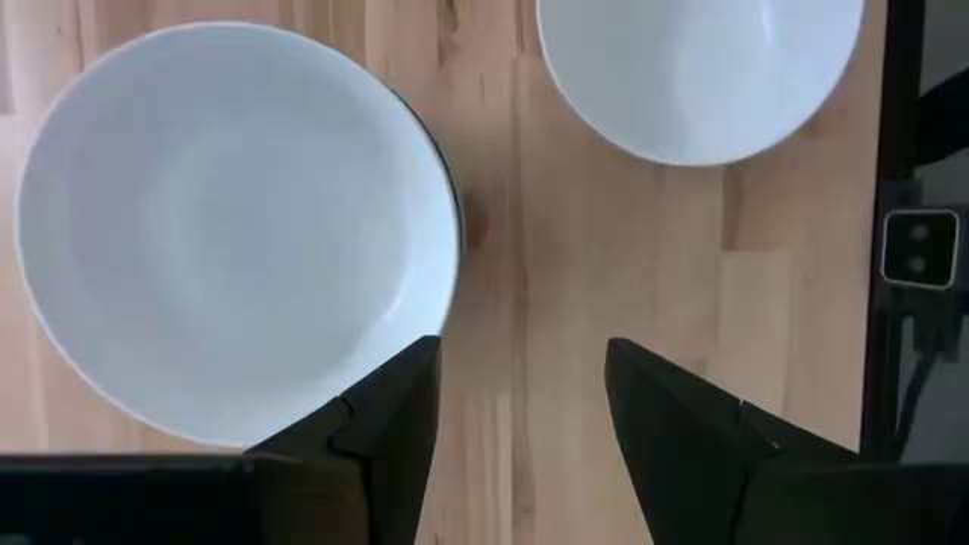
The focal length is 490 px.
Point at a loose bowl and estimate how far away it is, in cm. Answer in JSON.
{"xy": [698, 76], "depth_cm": 28.8}
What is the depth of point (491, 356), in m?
0.309
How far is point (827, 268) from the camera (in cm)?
30.1
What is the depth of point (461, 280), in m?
0.304
